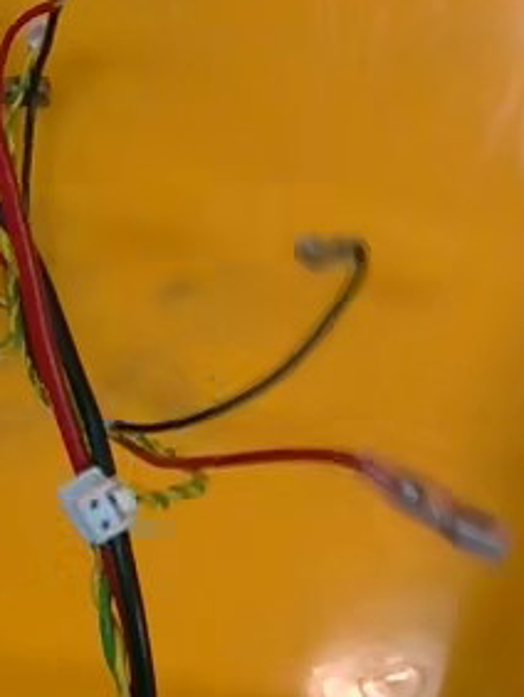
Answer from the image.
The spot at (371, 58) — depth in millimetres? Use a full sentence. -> In camera coordinates, the spot at (371, 58) has a depth of 233 mm.
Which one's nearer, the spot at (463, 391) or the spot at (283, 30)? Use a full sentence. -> Checking the spot at (463, 391) against the spot at (283, 30), the one with less depth is the spot at (283, 30).
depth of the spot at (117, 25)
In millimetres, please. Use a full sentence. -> Seen from the camera, the spot at (117, 25) lies at a depth of 222 mm.
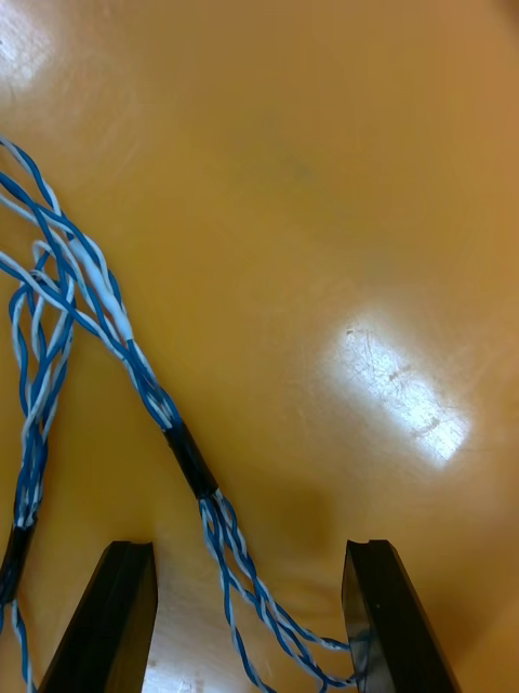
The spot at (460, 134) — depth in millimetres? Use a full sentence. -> In camera coordinates, the spot at (460, 134) has a depth of 101 mm.
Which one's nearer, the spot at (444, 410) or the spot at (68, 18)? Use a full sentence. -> Checking the spot at (444, 410) against the spot at (68, 18), the one with less depth is the spot at (68, 18).
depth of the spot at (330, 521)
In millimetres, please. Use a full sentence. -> Seen from the camera, the spot at (330, 521) lies at a depth of 112 mm.
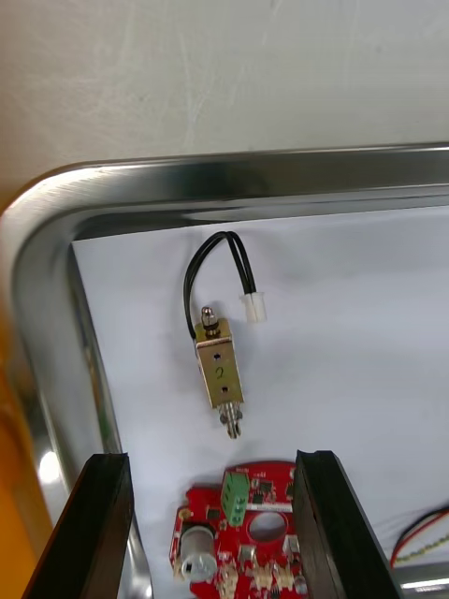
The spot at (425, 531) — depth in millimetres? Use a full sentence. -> In camera coordinates, the spot at (425, 531) has a depth of 202 mm.
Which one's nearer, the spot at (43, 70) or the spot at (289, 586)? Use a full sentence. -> Checking the spot at (43, 70) against the spot at (289, 586), the one with less depth is the spot at (43, 70).
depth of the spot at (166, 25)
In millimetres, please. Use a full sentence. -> Seen from the camera, the spot at (166, 25) lies at a depth of 112 mm.
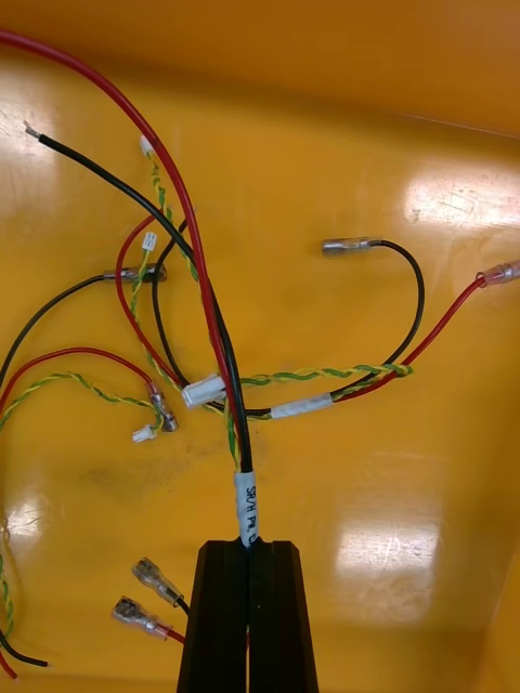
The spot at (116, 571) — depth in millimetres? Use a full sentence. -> In camera coordinates, the spot at (116, 571) has a depth of 189 mm.
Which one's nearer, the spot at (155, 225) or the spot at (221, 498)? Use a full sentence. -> Checking the spot at (155, 225) against the spot at (221, 498), the one with less depth is the spot at (155, 225).
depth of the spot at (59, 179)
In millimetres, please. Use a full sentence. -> Seen from the camera, the spot at (59, 179) lies at a depth of 151 mm.
